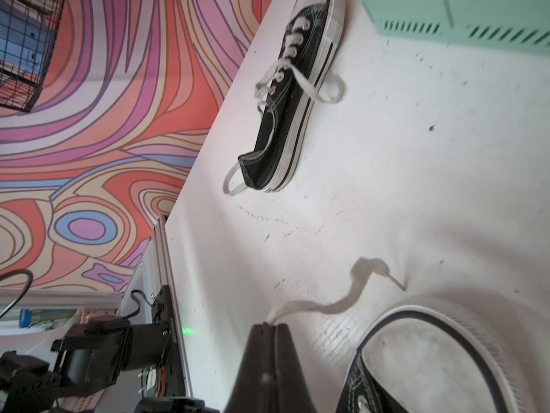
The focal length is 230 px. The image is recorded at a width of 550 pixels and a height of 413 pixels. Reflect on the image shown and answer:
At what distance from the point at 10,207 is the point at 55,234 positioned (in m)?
0.09

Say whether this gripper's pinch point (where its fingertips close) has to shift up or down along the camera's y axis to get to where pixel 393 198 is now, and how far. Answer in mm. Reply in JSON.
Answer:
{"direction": "up", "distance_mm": 57}

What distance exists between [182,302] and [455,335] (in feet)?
1.31

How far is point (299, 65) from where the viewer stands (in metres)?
0.27

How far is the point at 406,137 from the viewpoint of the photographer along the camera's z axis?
19.1 cm

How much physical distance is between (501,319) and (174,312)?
44.0cm

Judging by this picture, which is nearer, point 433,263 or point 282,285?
point 433,263

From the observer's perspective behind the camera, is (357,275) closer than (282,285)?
Yes

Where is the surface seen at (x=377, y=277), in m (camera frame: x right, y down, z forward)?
(0.079, 0.051, 0.180)

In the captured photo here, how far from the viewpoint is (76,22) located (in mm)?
384

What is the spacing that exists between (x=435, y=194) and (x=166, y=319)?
17.27 inches

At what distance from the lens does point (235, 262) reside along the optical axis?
0.32m

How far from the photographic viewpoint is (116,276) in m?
0.64

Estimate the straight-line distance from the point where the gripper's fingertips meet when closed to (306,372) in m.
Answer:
0.14

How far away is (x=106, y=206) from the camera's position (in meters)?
0.54

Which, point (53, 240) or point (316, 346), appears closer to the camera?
point (316, 346)

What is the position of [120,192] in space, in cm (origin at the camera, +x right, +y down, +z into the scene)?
(-36.3, -3.1, 54.2)

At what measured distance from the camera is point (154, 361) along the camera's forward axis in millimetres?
374

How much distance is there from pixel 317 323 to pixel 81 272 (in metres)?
0.66

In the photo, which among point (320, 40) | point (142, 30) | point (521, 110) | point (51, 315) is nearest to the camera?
point (521, 110)

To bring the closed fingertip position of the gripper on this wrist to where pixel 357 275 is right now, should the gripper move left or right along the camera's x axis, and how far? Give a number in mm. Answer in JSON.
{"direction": "right", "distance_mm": 68}

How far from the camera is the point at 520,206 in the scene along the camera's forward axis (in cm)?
13.3

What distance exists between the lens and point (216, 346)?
0.31 metres

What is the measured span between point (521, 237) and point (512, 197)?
23 millimetres

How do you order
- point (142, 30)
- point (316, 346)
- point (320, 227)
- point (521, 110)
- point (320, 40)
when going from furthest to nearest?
point (142, 30) → point (320, 40) → point (320, 227) → point (316, 346) → point (521, 110)

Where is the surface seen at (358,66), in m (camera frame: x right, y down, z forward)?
(0.089, -0.139, 0.248)

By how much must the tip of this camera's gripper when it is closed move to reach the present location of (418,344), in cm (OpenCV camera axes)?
(7.6, 1.7, 2.7)
